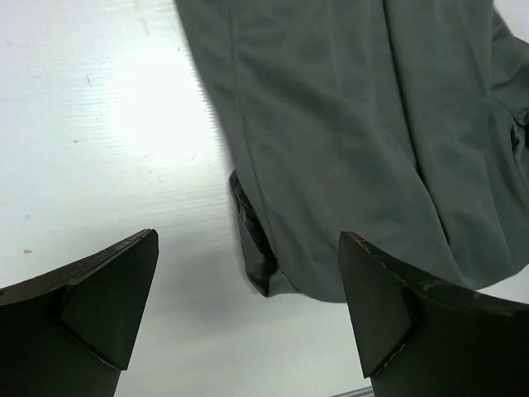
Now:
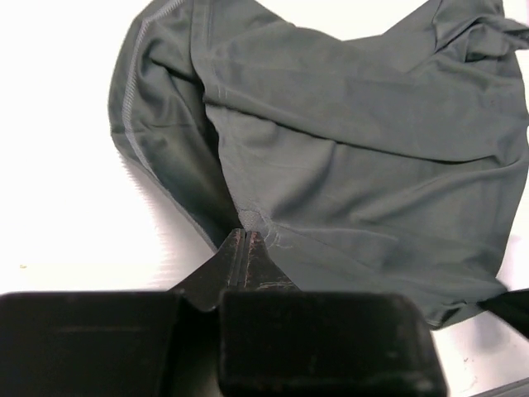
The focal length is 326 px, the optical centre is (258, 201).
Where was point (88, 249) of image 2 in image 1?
[84, 232]
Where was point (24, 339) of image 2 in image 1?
on the gripper
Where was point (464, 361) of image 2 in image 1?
hidden
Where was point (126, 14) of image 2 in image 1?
out of view
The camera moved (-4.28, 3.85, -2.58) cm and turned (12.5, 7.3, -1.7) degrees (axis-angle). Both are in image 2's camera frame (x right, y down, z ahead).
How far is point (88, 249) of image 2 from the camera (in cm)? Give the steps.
In image 1: (84, 232)
Lens distortion: small
Without the rotation = (84, 232) rotated by (-12.5, -7.3, 1.7) degrees = (14, 306)
Disparity in x = 14 - 88 = -74 px
Pixels from centre = 14 - 258 = -244 px
Depth = (focal length · move right - pixels from centre · move ahead) / disparity = (326 · (-4.28) - (-244) · (-2.58)) / (-74) = (-1395.28 - 629.52) / (-74) = -2024.8 / (-74) = 27.4 cm
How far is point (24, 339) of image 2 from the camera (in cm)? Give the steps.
In image 1: it moves with the camera, so can't triangulate
Depth by eye ≈ 3.2 cm
